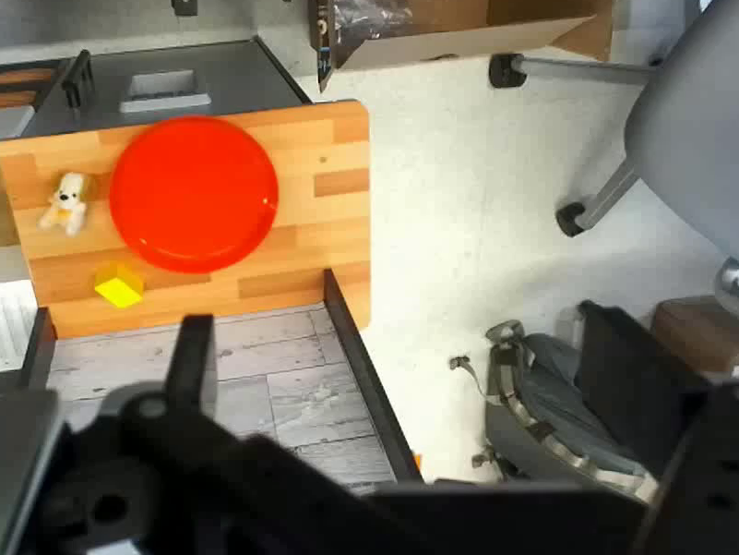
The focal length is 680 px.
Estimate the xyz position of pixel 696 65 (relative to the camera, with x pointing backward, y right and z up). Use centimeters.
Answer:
(-85.8, 38.6, 25.5)

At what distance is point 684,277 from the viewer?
1692mm

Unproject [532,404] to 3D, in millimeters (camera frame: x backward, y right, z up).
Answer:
(-1533, 349, -276)

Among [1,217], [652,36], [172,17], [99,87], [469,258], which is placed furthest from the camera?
[469,258]

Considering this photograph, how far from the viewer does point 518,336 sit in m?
1.598

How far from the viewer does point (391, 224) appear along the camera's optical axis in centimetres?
143.2

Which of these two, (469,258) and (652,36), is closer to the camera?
(652,36)

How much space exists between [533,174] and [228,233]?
88.7cm

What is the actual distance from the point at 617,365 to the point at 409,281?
1363mm

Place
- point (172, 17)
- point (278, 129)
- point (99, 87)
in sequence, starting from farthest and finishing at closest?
1. point (172, 17)
2. point (99, 87)
3. point (278, 129)

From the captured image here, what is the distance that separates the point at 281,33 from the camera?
1.188 meters

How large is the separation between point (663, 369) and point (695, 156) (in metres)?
0.868

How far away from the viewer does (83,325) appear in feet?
2.469

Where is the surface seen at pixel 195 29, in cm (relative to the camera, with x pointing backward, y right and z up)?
(-115.1, -30.6, 43.6)

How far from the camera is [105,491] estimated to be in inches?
3.78

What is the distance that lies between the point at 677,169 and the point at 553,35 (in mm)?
280

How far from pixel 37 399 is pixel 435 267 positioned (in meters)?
1.419

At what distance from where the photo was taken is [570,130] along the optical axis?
1.425 meters

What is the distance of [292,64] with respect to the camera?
47.89 inches

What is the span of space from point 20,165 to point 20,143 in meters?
0.024

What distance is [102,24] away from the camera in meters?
1.113

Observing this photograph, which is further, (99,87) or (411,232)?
(411,232)

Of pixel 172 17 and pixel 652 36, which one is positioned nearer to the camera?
pixel 172 17
